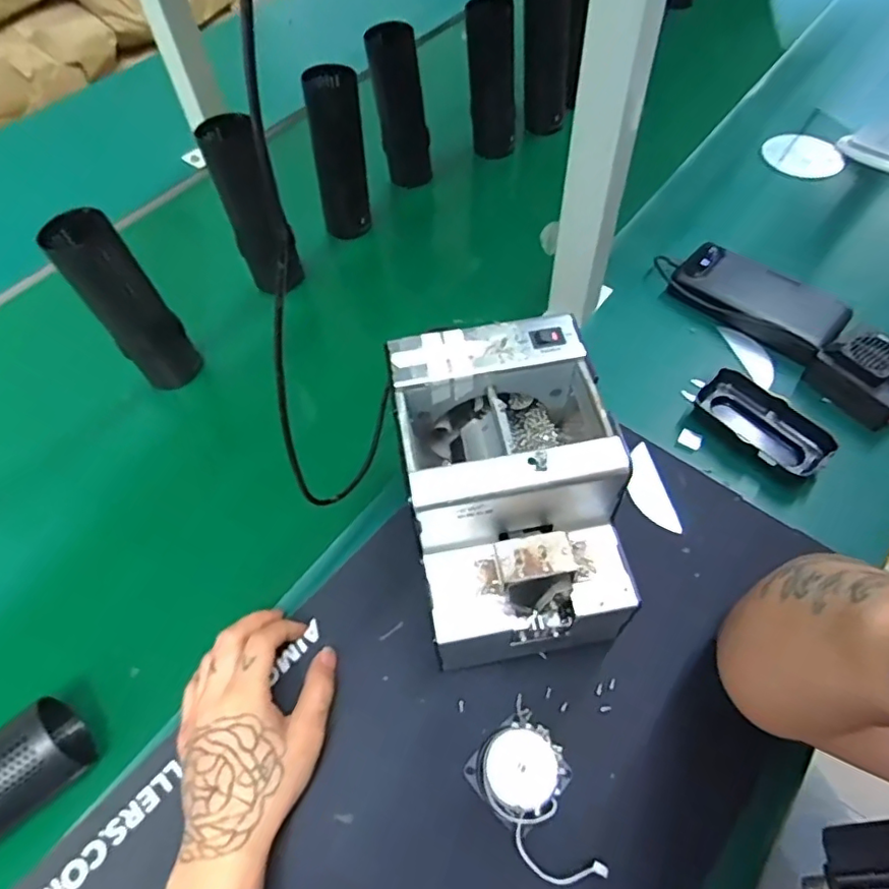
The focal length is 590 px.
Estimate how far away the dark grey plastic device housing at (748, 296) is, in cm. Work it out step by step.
Edges: (683, 261), (834, 340)
Real size ≈ 16.7 cm
Size in pixels = √((834 − 683)² + (340 − 261)²) = 170 px
Distance = focal length × real size ÷ size in pixels = 590 × 16.7 ÷ 170 = 58.0 cm
